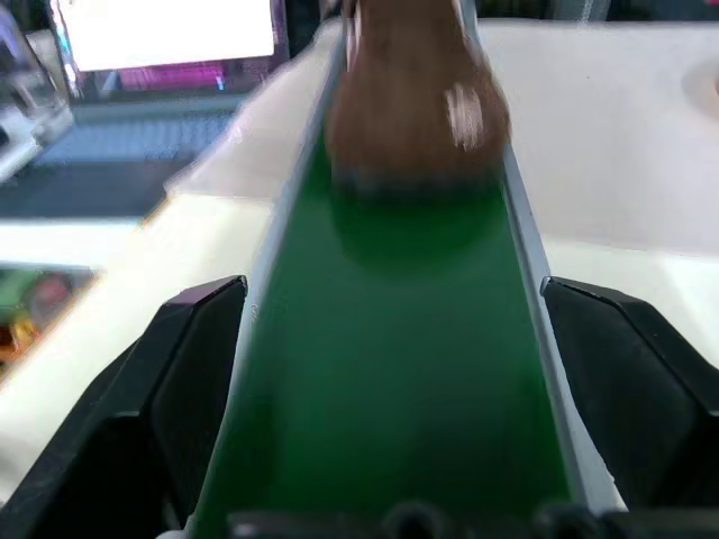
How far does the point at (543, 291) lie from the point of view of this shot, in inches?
Roughly 3.9 in.

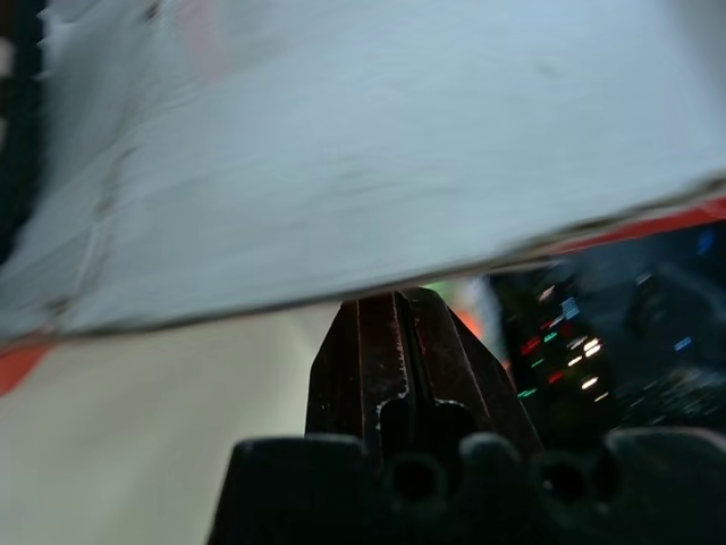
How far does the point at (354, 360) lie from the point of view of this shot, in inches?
Roughly 2.7 in.

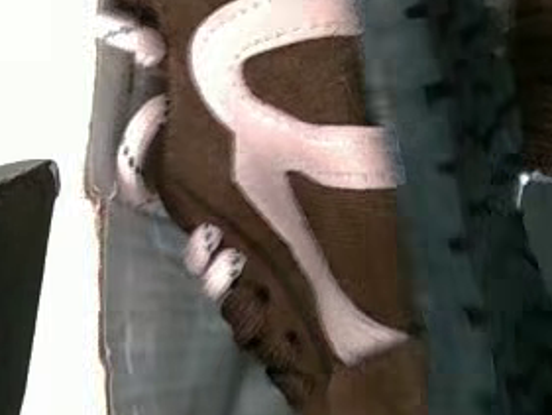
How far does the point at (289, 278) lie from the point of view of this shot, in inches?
Roughly 5.8 in.

